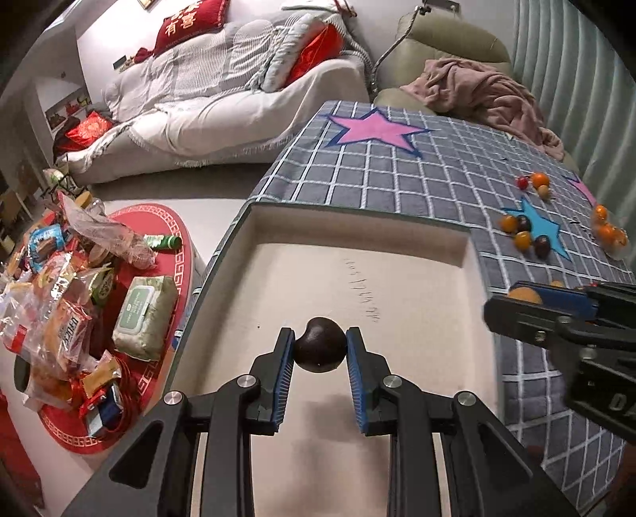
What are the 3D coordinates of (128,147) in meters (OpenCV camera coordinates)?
(-1.187, -0.769, 1.020)

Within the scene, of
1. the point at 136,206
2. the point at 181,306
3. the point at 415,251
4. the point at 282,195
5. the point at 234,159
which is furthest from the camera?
the point at 234,159

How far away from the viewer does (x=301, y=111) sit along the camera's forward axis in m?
0.778

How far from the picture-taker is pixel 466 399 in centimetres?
6.2

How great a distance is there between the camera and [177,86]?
45.50 inches

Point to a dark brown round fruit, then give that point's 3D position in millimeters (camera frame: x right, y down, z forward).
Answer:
[319,350], at (0, 35, 107)

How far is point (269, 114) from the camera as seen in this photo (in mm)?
824

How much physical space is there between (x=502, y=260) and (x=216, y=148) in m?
1.190

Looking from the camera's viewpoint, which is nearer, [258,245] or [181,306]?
[258,245]

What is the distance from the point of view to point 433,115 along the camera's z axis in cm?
45.7

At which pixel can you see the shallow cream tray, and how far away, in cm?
(358, 223), 21.4 cm

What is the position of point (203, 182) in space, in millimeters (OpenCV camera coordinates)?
(-680, -517, 1238)

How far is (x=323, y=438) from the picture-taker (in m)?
0.130

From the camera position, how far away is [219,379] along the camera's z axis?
0.153 m

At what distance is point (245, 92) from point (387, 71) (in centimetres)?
79.1

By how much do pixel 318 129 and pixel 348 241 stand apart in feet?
0.902

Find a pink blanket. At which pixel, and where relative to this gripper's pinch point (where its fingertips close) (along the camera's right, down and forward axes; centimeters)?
(476, 92), offset (59.6, -72.2, 47.4)

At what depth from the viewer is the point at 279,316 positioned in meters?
0.183

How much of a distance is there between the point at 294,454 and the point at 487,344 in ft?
0.498

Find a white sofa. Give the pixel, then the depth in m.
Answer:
(223, 103), 0.875 m

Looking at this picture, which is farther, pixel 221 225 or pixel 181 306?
pixel 221 225
